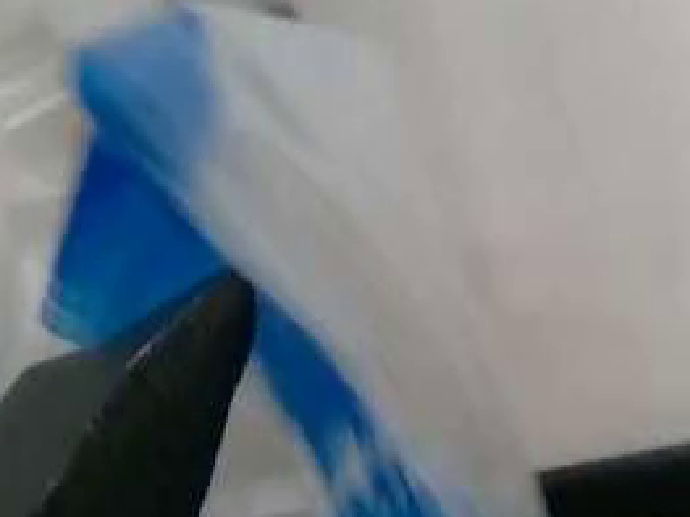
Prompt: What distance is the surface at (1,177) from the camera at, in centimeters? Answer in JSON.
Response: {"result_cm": 53.5}

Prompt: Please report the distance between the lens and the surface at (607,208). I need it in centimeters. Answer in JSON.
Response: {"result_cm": 49.4}

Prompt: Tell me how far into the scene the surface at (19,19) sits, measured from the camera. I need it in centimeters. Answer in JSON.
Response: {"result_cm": 49.4}

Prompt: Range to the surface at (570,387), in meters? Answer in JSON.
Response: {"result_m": 0.536}

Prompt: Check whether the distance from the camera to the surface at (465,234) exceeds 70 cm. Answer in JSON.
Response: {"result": false}

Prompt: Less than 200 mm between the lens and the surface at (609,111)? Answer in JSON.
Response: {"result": false}

